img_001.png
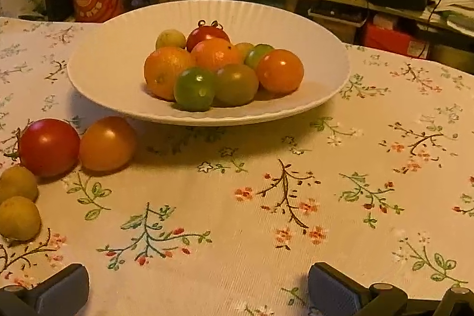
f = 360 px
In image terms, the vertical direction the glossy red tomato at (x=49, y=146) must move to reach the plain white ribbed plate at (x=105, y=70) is up.
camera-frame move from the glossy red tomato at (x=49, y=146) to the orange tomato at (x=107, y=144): 36 mm to the right, 1 mm up and 3 mm forward
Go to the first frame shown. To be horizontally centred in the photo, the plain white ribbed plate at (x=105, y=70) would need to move right.
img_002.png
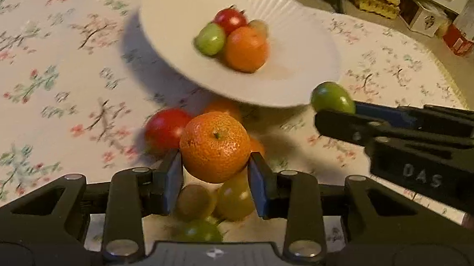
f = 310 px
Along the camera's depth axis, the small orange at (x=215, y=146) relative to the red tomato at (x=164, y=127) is closer.
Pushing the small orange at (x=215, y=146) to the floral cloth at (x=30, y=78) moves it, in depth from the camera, farther
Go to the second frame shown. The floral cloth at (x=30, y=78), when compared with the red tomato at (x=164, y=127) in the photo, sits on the left.
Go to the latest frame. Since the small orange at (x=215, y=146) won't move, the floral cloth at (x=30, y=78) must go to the right in the image to meet it.
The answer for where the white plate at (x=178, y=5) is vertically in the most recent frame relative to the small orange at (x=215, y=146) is up.
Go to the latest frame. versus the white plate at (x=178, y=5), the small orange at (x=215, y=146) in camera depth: closer
